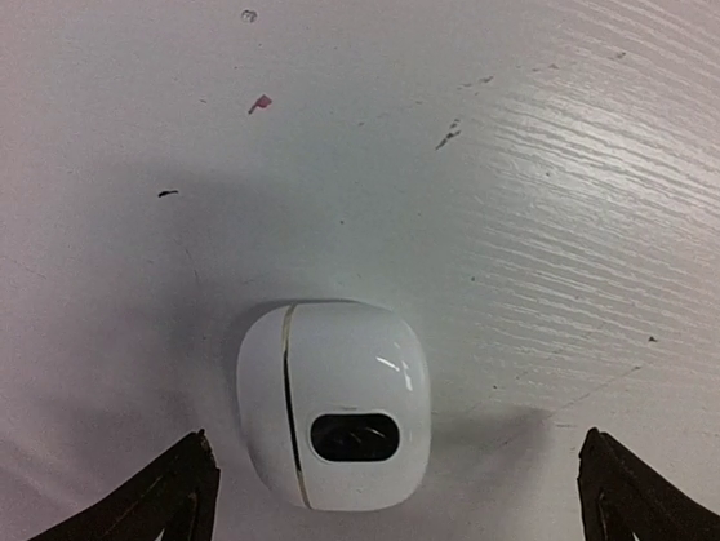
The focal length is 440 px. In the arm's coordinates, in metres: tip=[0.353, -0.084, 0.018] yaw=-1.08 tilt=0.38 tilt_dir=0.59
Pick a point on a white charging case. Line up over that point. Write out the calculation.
White charging case: pixel (333, 381)
Where the gripper would land: (400, 464)
Gap right in the image ~ -0.014 m
Gap up in the image ~ 0.022 m
Image right, in the arm's axes = (cos(yaw), sin(yaw)) = (cos(-1.08), sin(-1.08)) = (0.471, -0.882)
Image up, in the arm's axes = (-sin(yaw), cos(yaw)) = (0.882, 0.471)
Move = gap right * image right + gap up * image up = -0.014 * (0.471, -0.882) + 0.022 * (0.882, 0.471) = (0.013, 0.023) m
Goal = tip + move = (0.353, -0.084) + (0.013, 0.023) = (0.366, -0.061) m
Distance to move = sqrt(0.013**2 + 0.023**2) = 0.026 m
Lined up before moving (within 0.02 m)? 0.026 >= 0.02, so no
